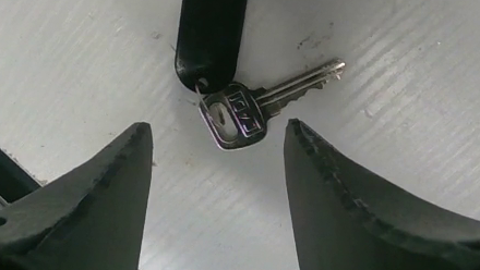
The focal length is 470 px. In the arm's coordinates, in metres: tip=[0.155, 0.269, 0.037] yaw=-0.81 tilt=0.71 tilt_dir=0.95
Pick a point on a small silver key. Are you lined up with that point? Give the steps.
Small silver key: pixel (238, 109)
Where the gripper would land, going straight down: (225, 115)
Gap right in the image ≈ 0.004 m
Gap up in the image ≈ 0.003 m
Image right, in the arm's axes = (cos(yaw), sin(yaw)) = (cos(-0.81), sin(-0.81)) = (0.689, -0.724)
Image up, in the arm's axes = (-sin(yaw), cos(yaw)) = (0.724, 0.689)
Move = gap right * image right + gap up * image up = 0.004 * (0.689, -0.724) + 0.003 * (0.724, 0.689) = (0.005, -0.001) m
New position = tip + move = (0.155, 0.269) + (0.005, -0.001) = (0.160, 0.268) m
Length of the move = sqrt(0.005^2 + (-0.001)^2) = 0.005 m
Lined up (within 0.02 m)? 0.005 < 0.02, so yes
